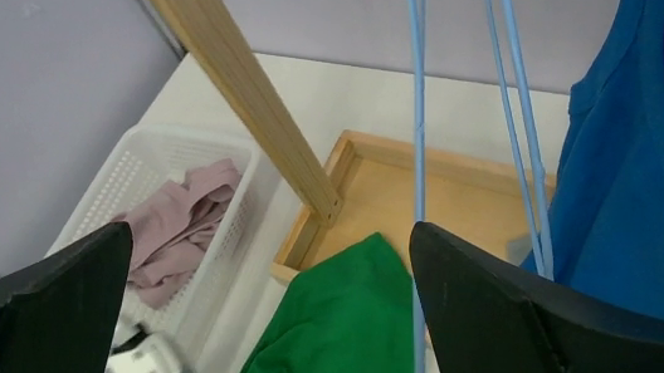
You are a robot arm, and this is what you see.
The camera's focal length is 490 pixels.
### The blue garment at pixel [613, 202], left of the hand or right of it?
right

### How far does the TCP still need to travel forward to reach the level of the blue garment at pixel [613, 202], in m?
0.137 m

